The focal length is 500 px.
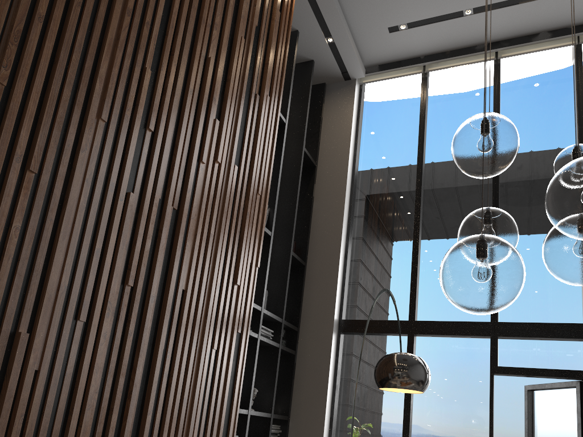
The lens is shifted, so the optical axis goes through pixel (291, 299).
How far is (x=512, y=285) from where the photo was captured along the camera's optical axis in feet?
4.53

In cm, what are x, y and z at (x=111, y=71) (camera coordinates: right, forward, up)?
(-106, 294, 135)

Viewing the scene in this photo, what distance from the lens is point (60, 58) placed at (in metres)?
2.60

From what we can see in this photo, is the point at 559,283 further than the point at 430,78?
No

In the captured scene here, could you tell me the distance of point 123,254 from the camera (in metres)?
3.03

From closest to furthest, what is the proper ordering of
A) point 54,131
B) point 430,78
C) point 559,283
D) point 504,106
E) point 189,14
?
point 54,131
point 189,14
point 559,283
point 504,106
point 430,78

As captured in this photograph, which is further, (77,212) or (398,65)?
(398,65)

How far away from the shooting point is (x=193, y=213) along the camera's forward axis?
3706 mm

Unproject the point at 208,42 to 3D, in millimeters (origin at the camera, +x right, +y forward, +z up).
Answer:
(-652, 3919, 2020)

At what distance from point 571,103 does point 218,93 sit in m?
4.12

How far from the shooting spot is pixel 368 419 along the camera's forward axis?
5.58 meters

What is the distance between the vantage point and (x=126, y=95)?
3.09 metres

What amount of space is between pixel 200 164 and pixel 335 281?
256 cm

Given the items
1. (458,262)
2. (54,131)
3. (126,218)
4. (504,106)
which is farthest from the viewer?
(504,106)

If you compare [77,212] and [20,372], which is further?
[77,212]

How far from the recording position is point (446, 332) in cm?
539

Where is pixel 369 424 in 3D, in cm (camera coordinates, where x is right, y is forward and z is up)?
(87, 556, -139)

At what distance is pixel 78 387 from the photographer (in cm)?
272

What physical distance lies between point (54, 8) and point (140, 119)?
74cm

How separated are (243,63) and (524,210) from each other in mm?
3377

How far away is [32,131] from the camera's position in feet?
8.19

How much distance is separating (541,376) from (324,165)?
139 inches

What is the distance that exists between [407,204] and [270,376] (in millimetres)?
2681
